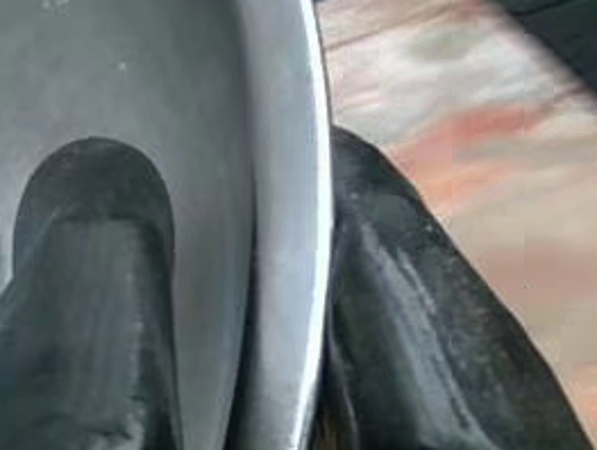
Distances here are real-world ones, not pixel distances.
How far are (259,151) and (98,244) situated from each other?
1.5 centimetres

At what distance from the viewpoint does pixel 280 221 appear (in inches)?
2.75

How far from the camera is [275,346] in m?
0.066

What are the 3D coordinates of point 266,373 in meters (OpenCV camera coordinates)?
(-0.002, 0.011, 0.066)

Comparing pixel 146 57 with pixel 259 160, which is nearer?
pixel 259 160

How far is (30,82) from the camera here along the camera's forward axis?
0.132 meters

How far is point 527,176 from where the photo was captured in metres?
0.446

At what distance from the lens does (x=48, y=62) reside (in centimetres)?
13.1

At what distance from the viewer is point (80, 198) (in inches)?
3.09

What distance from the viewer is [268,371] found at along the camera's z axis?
6.6 cm

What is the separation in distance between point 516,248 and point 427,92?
7.61 inches

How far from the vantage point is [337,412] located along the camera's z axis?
66mm

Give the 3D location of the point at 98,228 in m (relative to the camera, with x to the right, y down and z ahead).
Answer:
(-0.016, 0.000, 0.071)

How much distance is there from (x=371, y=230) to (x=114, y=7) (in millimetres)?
67

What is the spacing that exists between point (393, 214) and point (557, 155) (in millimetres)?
398

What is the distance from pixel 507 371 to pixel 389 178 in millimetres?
21

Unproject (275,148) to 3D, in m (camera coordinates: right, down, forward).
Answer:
(-0.002, -0.006, 0.073)

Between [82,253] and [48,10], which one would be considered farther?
[48,10]

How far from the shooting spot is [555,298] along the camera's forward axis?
364 millimetres
